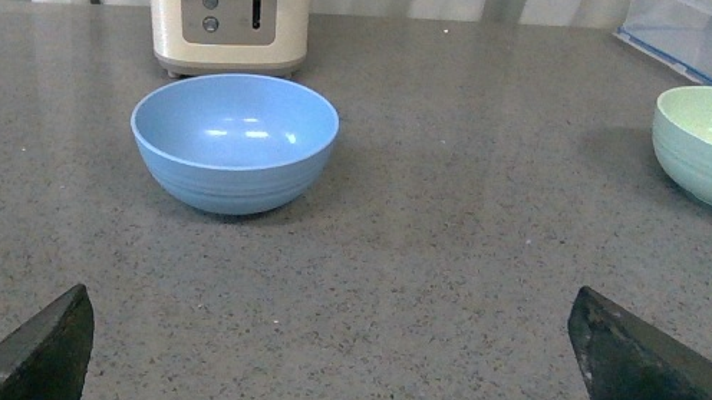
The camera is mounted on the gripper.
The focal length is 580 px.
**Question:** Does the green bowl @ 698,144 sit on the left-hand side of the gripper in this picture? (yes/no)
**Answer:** no

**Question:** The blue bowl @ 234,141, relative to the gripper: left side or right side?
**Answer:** left

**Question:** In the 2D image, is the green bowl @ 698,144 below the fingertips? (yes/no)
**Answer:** no

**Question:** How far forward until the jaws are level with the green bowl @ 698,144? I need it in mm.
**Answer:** 274

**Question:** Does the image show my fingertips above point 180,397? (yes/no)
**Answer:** yes

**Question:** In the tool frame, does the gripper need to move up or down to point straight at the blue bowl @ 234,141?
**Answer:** down

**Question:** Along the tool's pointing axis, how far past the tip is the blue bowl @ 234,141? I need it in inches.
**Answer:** 12.9

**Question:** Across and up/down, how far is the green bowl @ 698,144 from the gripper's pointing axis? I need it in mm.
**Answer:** 285 to the right, 100 down

